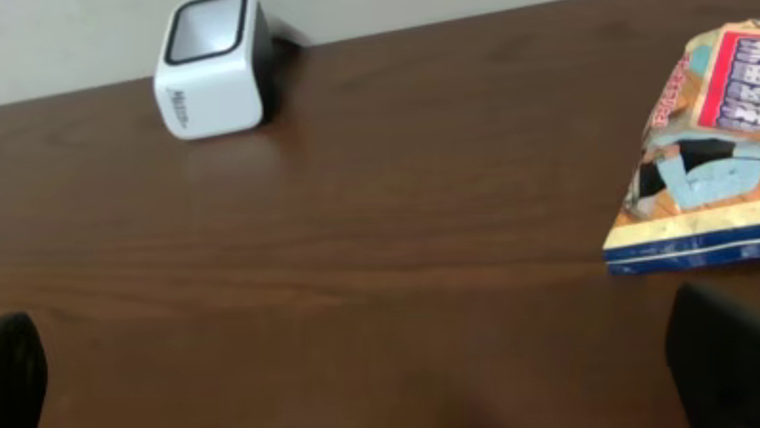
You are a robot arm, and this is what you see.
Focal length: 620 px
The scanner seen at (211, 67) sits 41.6 centimeters from the gripper's fingertips.
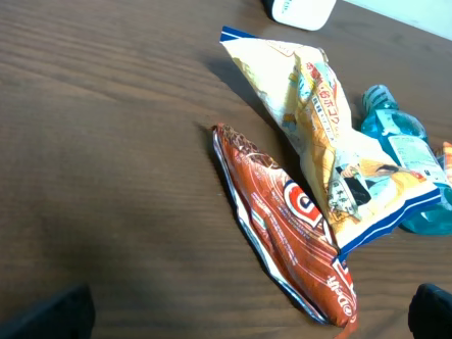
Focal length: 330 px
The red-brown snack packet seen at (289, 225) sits 12.8 centimeters from the gripper's fingertips.
